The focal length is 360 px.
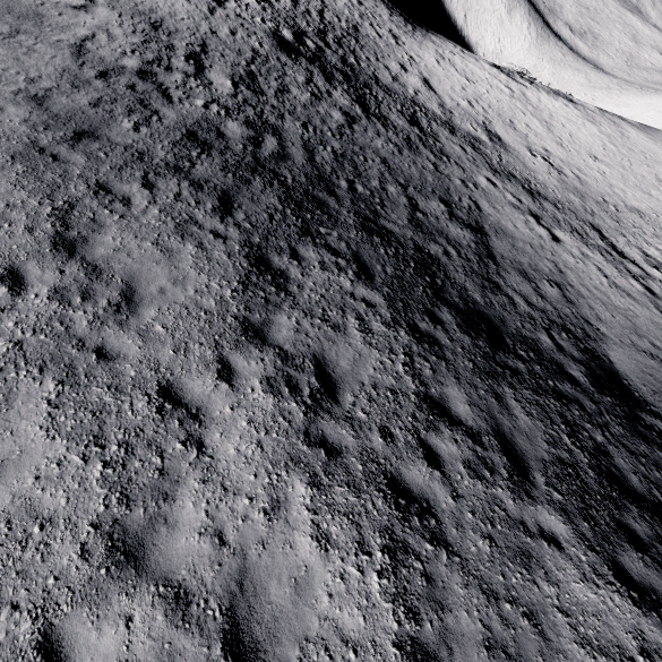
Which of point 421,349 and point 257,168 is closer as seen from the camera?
point 421,349

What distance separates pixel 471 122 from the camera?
24.3 metres

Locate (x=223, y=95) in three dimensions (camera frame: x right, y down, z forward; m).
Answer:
(-4.14, -9.03, 13.79)

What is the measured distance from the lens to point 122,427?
17.6 ft

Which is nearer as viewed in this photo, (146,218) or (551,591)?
(551,591)

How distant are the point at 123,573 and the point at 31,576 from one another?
0.96 meters

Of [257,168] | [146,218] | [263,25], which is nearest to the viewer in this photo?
[146,218]

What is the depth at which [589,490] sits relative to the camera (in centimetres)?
746

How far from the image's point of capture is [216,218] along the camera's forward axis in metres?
9.27

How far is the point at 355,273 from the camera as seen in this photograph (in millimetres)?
9884

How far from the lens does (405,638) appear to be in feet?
15.5

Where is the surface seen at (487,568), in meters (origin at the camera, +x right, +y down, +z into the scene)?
(2.41, 3.69, 5.68)

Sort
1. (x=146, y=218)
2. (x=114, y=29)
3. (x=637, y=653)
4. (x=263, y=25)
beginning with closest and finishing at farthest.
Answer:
(x=637, y=653) → (x=146, y=218) → (x=114, y=29) → (x=263, y=25)

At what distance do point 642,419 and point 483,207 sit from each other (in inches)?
433

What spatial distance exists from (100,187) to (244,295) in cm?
448

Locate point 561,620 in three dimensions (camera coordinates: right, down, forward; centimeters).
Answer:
(344, 433, 550)

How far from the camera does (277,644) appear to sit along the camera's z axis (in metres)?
4.31

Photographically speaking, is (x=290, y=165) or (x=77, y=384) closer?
(x=77, y=384)

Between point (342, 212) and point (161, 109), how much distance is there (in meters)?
6.75

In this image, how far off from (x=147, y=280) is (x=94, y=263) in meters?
1.04

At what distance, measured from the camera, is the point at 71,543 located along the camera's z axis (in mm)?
4334

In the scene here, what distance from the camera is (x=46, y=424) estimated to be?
504 centimetres

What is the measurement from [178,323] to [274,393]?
2319 millimetres
